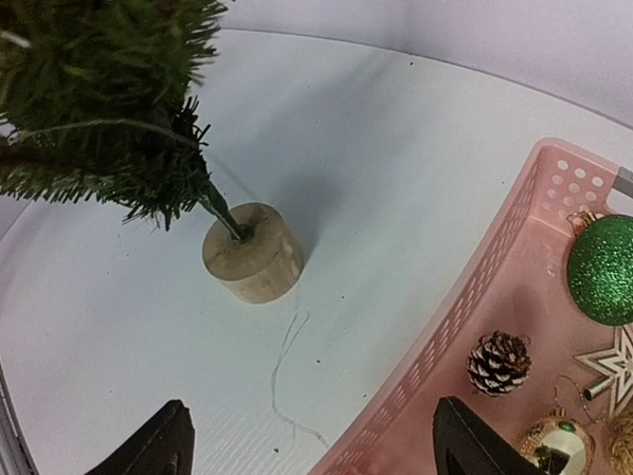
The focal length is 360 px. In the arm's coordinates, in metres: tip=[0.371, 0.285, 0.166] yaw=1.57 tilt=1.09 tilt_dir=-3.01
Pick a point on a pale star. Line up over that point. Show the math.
Pale star: pixel (618, 368)
Going straight down, the gripper lands at: (354, 437)
Error right in the picture ≈ 0.188 m
Error up in the picture ≈ 0.016 m
Picture right, in the arm's axes = (cos(yaw), sin(yaw)) = (cos(1.57), sin(1.57)) = (0.001, 1.000)
Picture up, in the arm's axes = (-sin(yaw), cos(yaw)) = (-1.000, 0.001)
Move = error right * picture right + error up * picture up = 0.188 * (0.001, 1.000) + 0.016 * (-1.000, 0.001) = (-0.016, 0.188) m
Target = tip + move = (0.371, 0.285) + (-0.016, 0.188) = (0.355, 0.473) m
Length of the move = sqrt((-0.016)^2 + 0.188^2) = 0.189 m
Lined up to begin with (within 0.02 m)? 0.189 >= 0.02, so no
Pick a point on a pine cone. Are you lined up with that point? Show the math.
Pine cone: pixel (498, 362)
Going straight down, the gripper lands at: (354, 437)
Error right in the picture ≈ 0.085 m
Error up in the picture ≈ 0.036 m
Picture right, in the arm's axes = (cos(yaw), sin(yaw)) = (cos(1.57), sin(1.57)) = (0.001, 1.000)
Picture up, in the arm's axes = (-sin(yaw), cos(yaw)) = (-1.000, 0.001)
Move = error right * picture right + error up * picture up = 0.085 * (0.001, 1.000) + 0.036 * (-1.000, 0.001) = (-0.036, 0.085) m
Target = tip + move = (0.371, 0.285) + (-0.036, 0.085) = (0.335, 0.370) m
Length of the move = sqrt((-0.036)^2 + 0.085^2) = 0.092 m
Lined up (within 0.02 m)? 0.092 >= 0.02, so no
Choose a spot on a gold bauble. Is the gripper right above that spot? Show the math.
Gold bauble: pixel (556, 446)
Going straight down, the gripper lands at: (354, 437)
Error right in the picture ≈ 0.112 m
Error up in the picture ≈ -0.023 m
Picture right, in the arm's axes = (cos(yaw), sin(yaw)) = (cos(1.57), sin(1.57)) = (0.001, 1.000)
Picture up, in the arm's axes = (-sin(yaw), cos(yaw)) = (-1.000, 0.001)
Move = error right * picture right + error up * picture up = 0.112 * (0.001, 1.000) + (-0.023) * (-1.000, 0.001) = (0.023, 0.112) m
Target = tip + move = (0.371, 0.285) + (0.023, 0.112) = (0.394, 0.397) m
Length of the move = sqrt(0.023^2 + 0.112^2) = 0.114 m
Lined up (within 0.02 m)? 0.114 >= 0.02, so no
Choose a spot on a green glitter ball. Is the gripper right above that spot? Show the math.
Green glitter ball: pixel (614, 268)
Going straight down, the gripper lands at: (354, 437)
Error right in the picture ≈ 0.172 m
Error up in the picture ≈ 0.071 m
Picture right, in the arm's axes = (cos(yaw), sin(yaw)) = (cos(1.57), sin(1.57)) = (0.001, 1.000)
Picture up, in the arm's axes = (-sin(yaw), cos(yaw)) = (-1.000, 0.001)
Move = error right * picture right + error up * picture up = 0.172 * (0.001, 1.000) + 0.071 * (-1.000, 0.001) = (-0.071, 0.172) m
Target = tip + move = (0.371, 0.285) + (-0.071, 0.172) = (0.300, 0.457) m
Length of the move = sqrt((-0.071)^2 + 0.172^2) = 0.186 m
Lined up (within 0.02 m)? 0.186 >= 0.02, so no
